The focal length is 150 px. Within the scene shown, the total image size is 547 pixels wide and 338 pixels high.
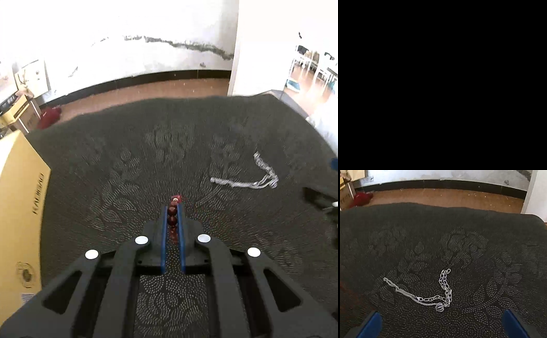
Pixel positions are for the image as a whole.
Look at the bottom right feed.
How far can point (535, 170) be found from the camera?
28.15 inches

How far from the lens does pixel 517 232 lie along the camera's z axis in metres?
0.31

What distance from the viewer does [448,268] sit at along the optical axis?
0.803ft

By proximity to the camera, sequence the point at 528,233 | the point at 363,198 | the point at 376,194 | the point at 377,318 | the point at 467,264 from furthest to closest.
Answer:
the point at 376,194
the point at 363,198
the point at 528,233
the point at 467,264
the point at 377,318

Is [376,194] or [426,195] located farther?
[376,194]

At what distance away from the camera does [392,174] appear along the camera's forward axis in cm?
139.1

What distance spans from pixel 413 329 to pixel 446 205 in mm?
1184

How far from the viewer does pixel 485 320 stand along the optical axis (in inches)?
7.24

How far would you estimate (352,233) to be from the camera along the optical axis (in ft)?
1.06

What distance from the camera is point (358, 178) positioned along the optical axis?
1.28 metres

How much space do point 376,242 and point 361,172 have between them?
150.7 centimetres

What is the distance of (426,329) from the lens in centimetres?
17.9

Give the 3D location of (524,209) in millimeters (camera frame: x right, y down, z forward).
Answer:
(598, -348, 955)

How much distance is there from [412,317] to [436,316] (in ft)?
0.11

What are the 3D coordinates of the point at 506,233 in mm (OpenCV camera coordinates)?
(139, -47, 304)

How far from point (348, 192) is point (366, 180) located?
0.974 ft

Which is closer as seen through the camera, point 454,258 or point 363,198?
point 454,258
